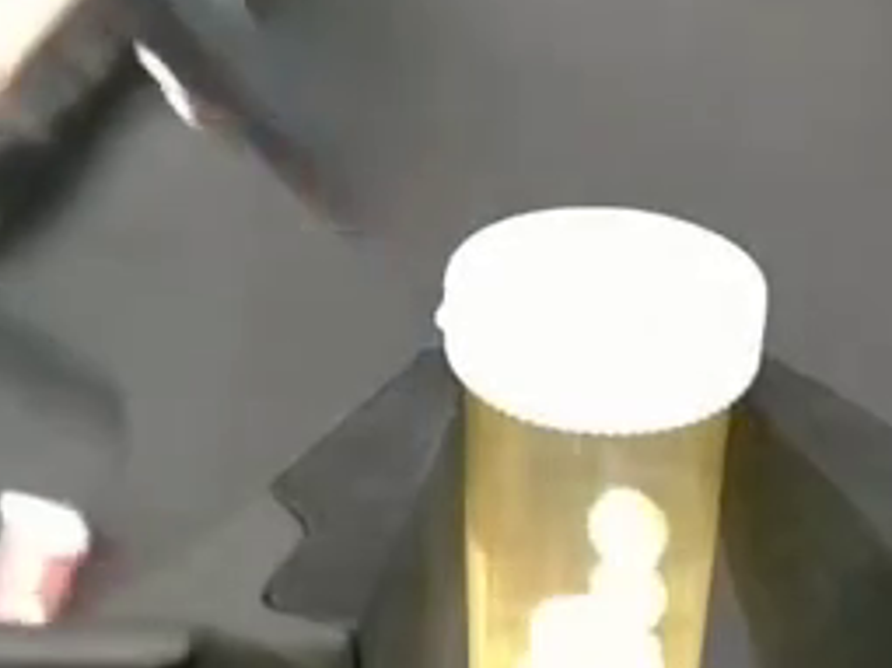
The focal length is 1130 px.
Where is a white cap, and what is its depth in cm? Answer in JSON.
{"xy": [603, 295], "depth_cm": 9.9}
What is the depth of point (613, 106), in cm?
36.1
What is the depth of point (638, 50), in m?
0.367
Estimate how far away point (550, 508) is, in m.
0.099
